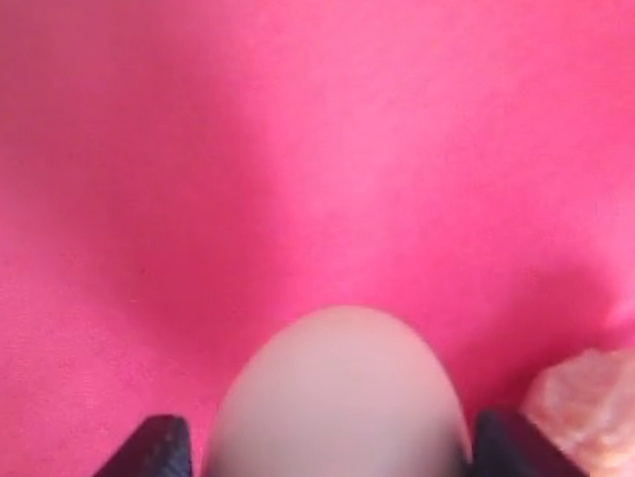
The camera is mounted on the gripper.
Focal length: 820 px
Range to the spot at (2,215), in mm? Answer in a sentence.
Seen from the camera, the spot at (2,215) lies at a depth of 155 millimeters.
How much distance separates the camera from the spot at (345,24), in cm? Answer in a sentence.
From where the picture was taken, the spot at (345,24) is about 15 centimeters away.
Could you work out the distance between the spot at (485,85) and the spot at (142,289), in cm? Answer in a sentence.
The 3D distance between the spot at (485,85) and the spot at (142,289) comes to 8 centimeters.
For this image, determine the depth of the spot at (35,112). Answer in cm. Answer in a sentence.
From where the picture was taken, the spot at (35,112) is about 15 centimeters away.
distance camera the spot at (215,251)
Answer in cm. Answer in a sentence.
The distance from the camera to the spot at (215,251) is 16 centimeters.
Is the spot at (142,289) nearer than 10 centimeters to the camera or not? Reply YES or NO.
NO
